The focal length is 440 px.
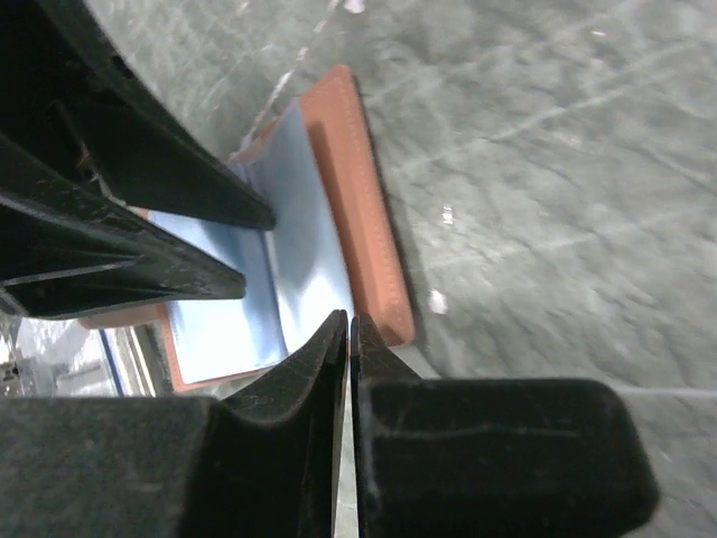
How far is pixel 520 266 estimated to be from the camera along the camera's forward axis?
12.9 centimetres

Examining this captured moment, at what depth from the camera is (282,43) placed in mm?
188

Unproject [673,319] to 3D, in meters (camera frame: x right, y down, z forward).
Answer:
(0.074, 0.013, 0.104)

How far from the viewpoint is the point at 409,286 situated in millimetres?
156

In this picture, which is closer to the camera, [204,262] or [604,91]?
[604,91]

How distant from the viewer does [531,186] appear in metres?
0.124

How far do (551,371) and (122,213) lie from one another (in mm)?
143

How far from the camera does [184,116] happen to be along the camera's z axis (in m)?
0.251

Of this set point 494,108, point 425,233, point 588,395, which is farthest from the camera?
point 425,233

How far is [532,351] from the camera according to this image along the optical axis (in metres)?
0.129

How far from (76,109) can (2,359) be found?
0.741m

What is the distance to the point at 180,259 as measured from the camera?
158mm

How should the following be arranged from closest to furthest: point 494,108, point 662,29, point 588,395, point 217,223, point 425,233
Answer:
point 588,395 → point 662,29 → point 494,108 → point 425,233 → point 217,223

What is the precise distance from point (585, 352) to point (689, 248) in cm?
3.6

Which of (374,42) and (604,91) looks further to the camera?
(374,42)

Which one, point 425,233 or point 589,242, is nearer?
point 589,242

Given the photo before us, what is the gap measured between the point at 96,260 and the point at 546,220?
149 mm

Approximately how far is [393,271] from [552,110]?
0.230 ft

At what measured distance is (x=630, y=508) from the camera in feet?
0.099

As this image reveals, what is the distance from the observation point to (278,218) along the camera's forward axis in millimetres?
197

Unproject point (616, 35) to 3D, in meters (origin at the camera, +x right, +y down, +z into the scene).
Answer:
(0.061, -0.056, 0.106)

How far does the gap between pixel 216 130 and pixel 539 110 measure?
0.169 metres

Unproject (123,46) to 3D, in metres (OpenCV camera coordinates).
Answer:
(-0.167, -0.150, 0.298)
